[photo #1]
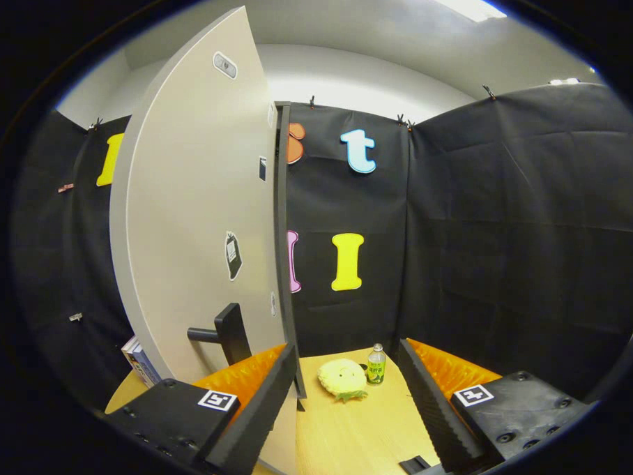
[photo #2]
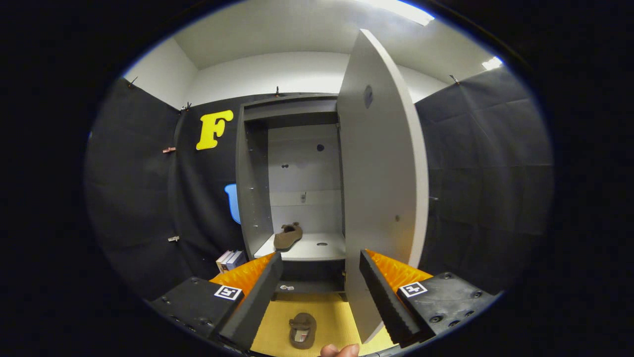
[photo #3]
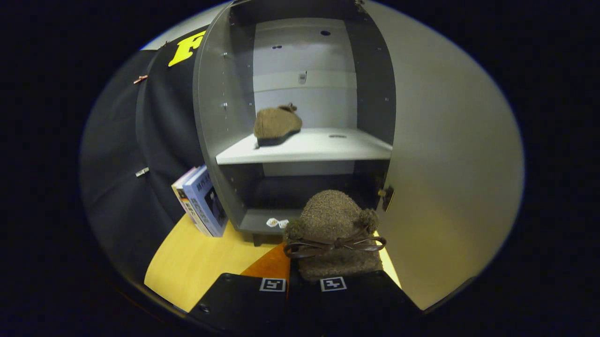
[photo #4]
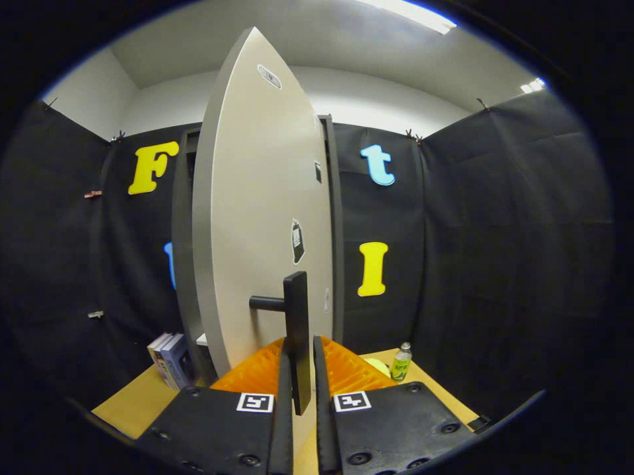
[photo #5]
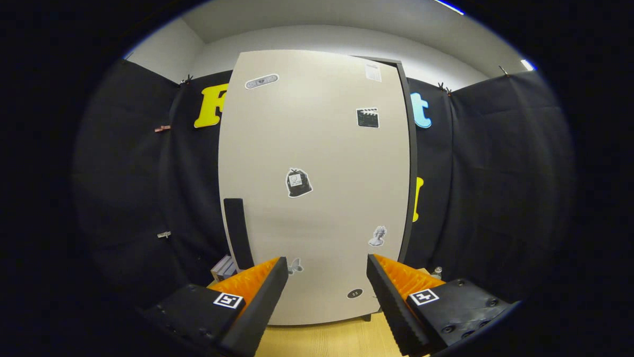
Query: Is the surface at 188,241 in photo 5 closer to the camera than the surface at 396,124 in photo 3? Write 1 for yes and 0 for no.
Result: 0
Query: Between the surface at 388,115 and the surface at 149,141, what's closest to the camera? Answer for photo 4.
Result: the surface at 149,141
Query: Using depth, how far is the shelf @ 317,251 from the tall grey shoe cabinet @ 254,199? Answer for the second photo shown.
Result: 33.0 cm
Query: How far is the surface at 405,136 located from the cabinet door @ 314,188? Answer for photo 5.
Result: 22.3 cm
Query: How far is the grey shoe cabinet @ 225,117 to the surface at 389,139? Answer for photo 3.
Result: 35.7 cm
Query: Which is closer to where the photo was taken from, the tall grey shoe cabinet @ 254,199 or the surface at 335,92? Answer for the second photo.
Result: the tall grey shoe cabinet @ 254,199
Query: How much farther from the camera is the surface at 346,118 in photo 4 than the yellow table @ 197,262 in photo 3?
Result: 84.6 cm
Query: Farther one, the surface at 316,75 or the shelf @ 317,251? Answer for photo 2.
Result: the surface at 316,75
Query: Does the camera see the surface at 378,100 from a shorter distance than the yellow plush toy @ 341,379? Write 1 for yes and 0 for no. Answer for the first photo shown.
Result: 0
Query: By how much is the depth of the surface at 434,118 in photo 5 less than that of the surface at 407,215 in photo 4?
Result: 25.9 cm
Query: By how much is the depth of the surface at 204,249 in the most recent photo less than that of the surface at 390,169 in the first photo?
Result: 37.0 cm
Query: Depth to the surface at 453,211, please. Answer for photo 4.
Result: 97.3 cm
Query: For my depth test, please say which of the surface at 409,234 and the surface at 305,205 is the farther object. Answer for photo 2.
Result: the surface at 305,205
